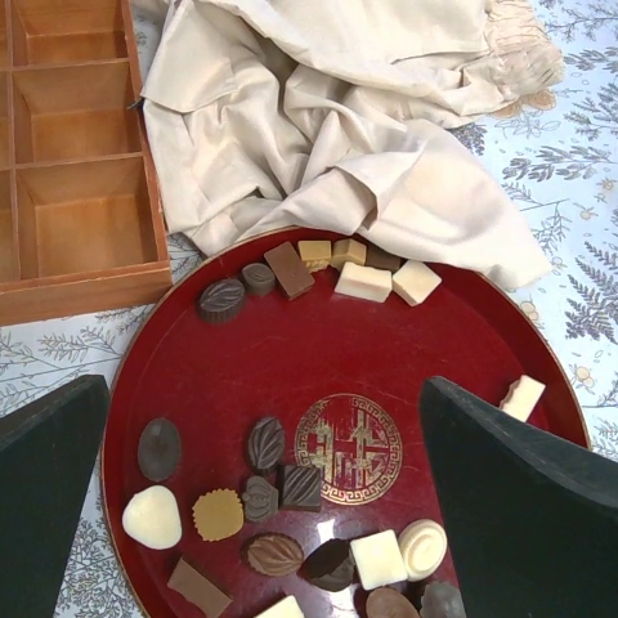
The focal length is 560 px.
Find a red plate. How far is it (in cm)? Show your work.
Position in the image: (323, 359)
Opposite edges: (118, 558), (490, 283)
Size in pixels = √((490 − 118)² + (558 − 283)²) = 463 px
Real size ≈ 29.4 cm
Distance from the camera = focal length × real size / size in pixels = 560 × 29.4 / 463 = 35.6 cm
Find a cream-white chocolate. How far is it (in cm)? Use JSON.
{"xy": [422, 540], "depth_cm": 32.4}
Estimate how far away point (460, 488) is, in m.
0.118
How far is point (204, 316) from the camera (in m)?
0.368
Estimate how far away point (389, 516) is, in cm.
33.8
